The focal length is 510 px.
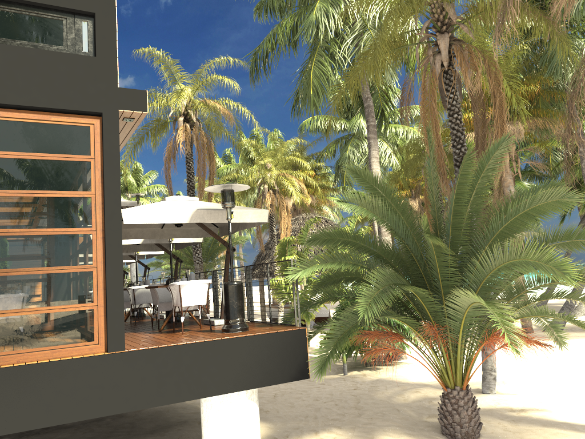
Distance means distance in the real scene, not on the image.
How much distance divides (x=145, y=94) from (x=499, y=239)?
5346 mm

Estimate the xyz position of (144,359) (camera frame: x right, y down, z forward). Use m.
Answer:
(-1.79, 1.81, 6.15)

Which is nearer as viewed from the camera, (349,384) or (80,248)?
(80,248)

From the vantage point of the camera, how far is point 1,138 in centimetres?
585

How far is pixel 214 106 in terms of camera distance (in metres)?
22.0

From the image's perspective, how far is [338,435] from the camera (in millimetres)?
8038

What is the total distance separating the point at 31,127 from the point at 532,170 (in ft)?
106

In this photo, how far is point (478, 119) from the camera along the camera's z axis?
11117 mm

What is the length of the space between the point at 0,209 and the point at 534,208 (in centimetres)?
668

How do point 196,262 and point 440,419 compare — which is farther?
point 196,262

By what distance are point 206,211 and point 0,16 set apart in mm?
3694

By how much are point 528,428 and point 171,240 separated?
23.7ft

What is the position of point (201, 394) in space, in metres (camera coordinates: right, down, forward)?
(-1.15, 2.34, 6.41)

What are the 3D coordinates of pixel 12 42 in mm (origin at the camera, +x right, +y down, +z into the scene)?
(-3343, -1994, 6043)

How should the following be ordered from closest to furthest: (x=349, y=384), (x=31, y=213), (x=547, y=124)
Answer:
(x=31, y=213)
(x=349, y=384)
(x=547, y=124)

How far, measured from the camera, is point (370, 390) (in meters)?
10.6

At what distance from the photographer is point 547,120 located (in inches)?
703

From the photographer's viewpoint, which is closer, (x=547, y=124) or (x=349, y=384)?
(x=349, y=384)

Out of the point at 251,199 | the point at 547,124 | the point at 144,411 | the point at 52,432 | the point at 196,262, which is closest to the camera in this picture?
the point at 52,432

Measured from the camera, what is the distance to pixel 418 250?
8.27m

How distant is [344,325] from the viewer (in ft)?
22.6

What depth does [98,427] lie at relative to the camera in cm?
936

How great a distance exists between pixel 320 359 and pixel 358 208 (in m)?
2.20
